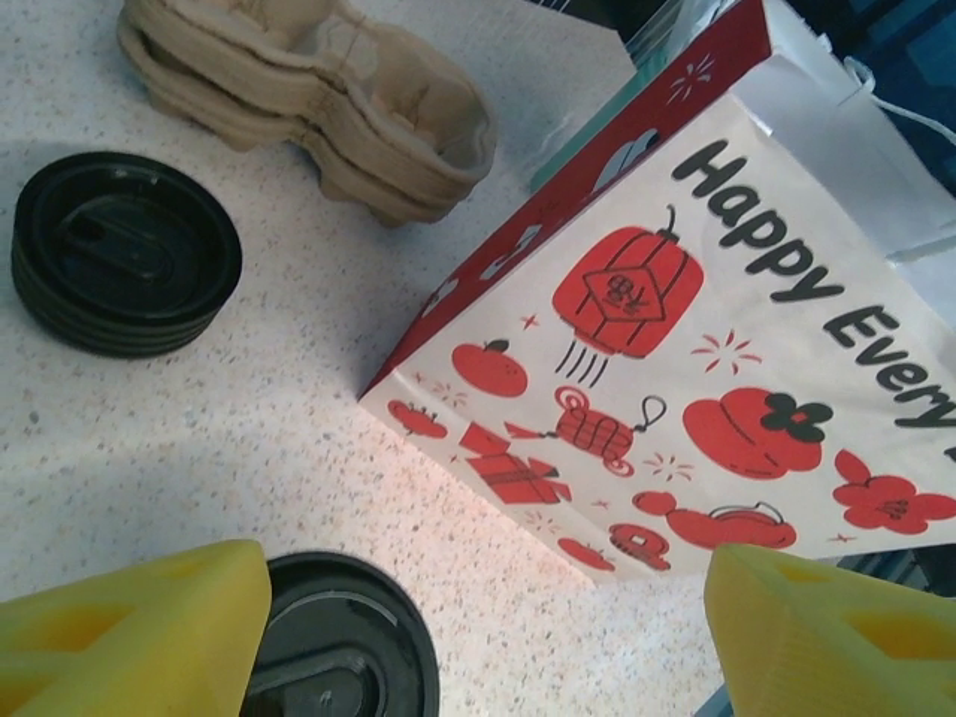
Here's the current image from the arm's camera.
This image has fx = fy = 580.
Question: From the camera's view, which side of the gripper is the lid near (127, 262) on, left or right?
(A) right
(B) left
Answer: (B) left

Question: Would the bag near (728, 374) mostly fit inside a crop of the image's left half?
(A) no
(B) yes
Answer: (A) no

